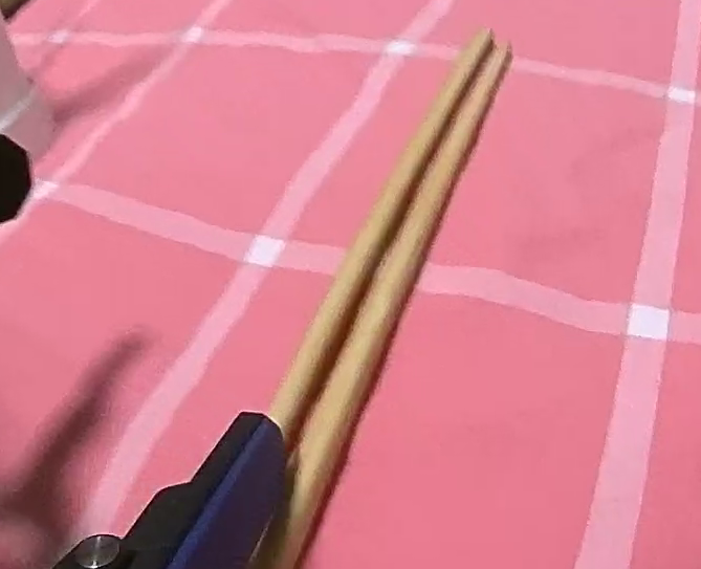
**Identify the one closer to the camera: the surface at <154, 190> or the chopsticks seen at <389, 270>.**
the chopsticks seen at <389, 270>

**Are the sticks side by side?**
Yes, side by side

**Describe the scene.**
A pair of light wooden chopsticks lies on a pink cloth with pale crossing lines. A black and blue gripper finger reaches in from the lower left, next to the chopsticks. Part of a whitish object and a dark shape show at the upper left edge.

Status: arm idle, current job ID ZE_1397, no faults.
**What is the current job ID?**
ZE_1397

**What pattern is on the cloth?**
A check of pale crossing lines

